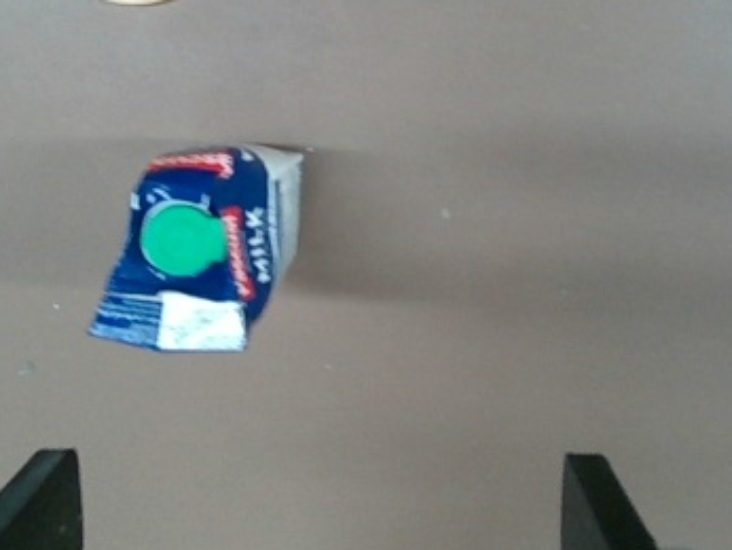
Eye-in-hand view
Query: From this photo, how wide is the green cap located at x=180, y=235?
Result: around 3.6 cm
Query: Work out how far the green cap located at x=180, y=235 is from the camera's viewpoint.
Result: around 35.8 cm
